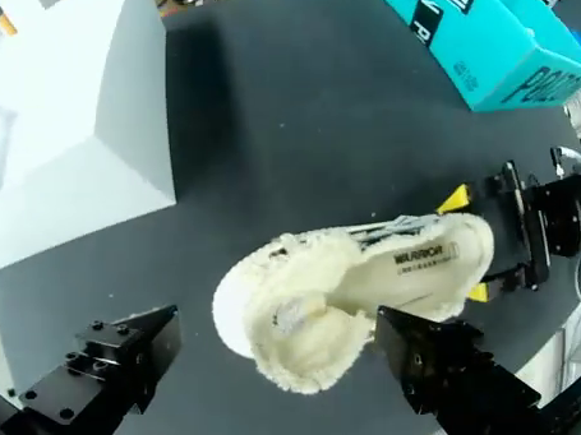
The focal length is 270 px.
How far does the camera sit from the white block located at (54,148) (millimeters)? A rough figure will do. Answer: 107 millimetres.
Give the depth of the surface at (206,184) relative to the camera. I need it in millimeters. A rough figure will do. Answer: 253 millimetres.
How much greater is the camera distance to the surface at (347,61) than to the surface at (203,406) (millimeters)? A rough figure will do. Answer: 98 millimetres.
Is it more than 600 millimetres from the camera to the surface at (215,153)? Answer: No.
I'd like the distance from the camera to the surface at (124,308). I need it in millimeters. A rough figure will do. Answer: 219 millimetres.
